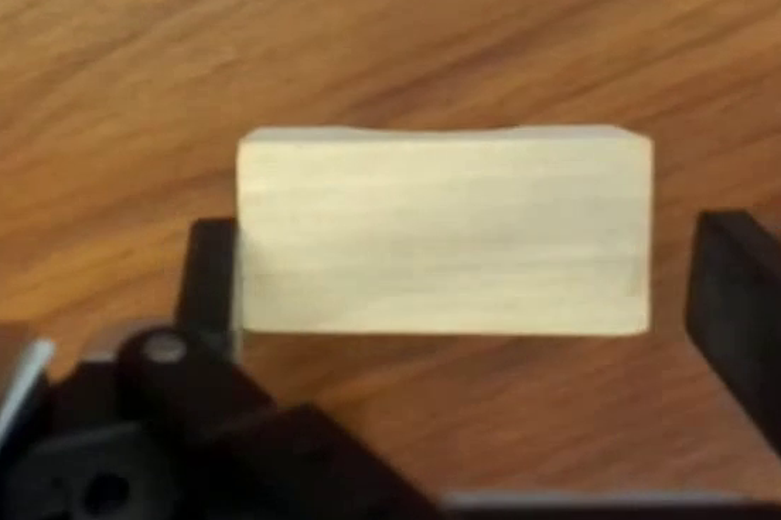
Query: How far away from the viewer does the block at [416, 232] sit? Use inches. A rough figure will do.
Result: Relative to the camera, the block at [416, 232] sits at a depth of 6in.
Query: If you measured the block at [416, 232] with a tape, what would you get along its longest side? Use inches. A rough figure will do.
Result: The maximum extent of the block at [416, 232] is roughly 2in.
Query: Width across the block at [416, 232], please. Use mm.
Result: To fit around the block at [416, 232], the fingers should spread 29mm.
